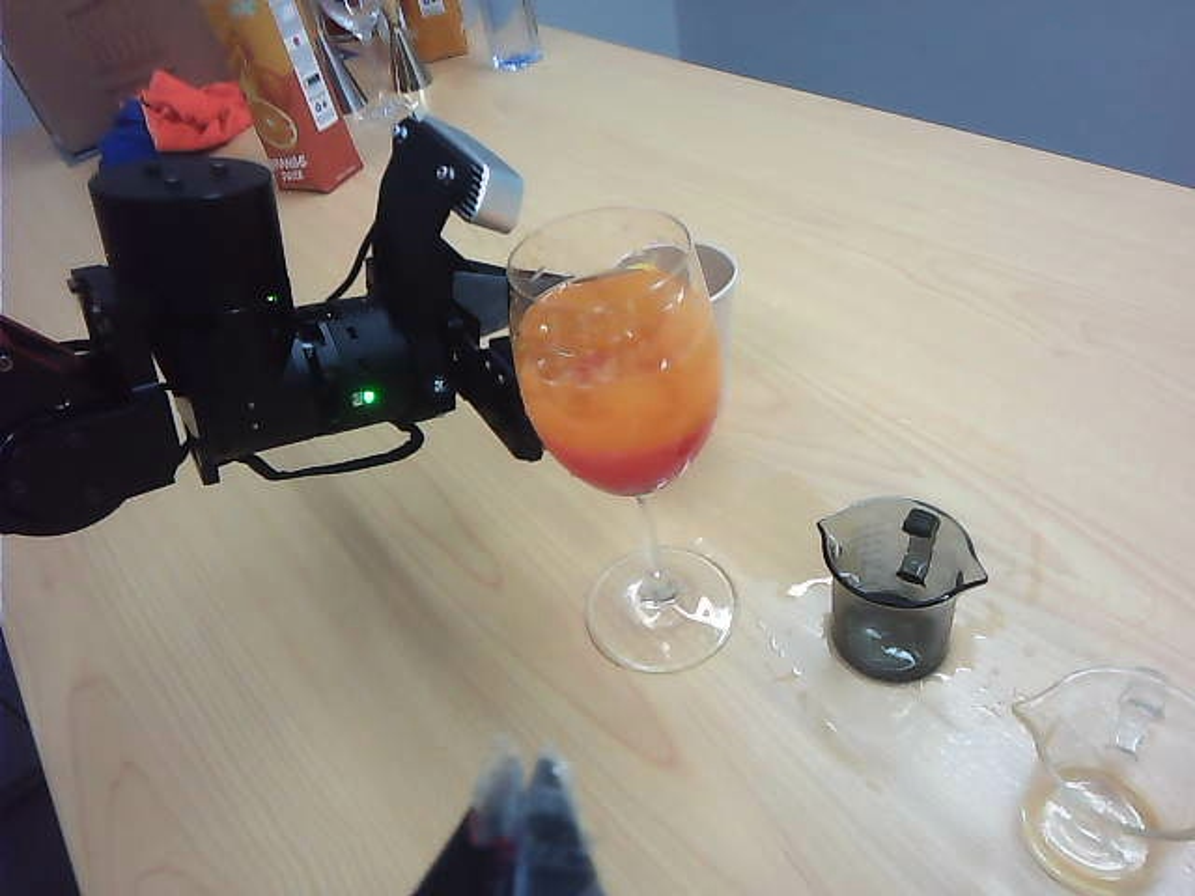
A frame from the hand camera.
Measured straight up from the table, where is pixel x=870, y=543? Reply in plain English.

It's 53 millimeters up.

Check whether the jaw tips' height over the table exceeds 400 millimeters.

nope

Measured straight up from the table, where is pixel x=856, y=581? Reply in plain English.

Its height is 54 millimeters.

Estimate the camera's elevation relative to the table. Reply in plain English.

It's 344 millimeters up.

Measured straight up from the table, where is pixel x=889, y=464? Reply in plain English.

It's 0 millimeters up.

